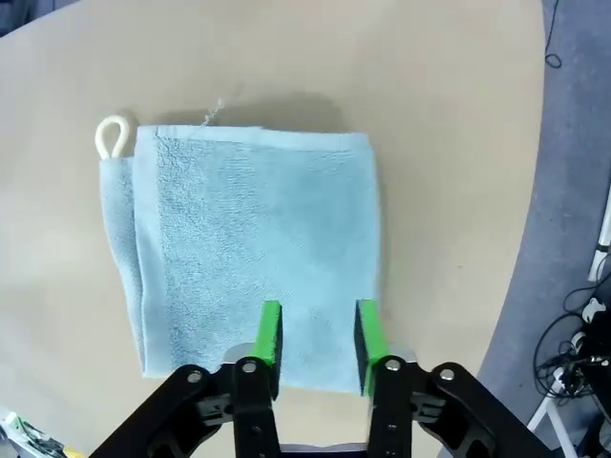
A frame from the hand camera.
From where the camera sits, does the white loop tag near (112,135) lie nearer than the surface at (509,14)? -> no
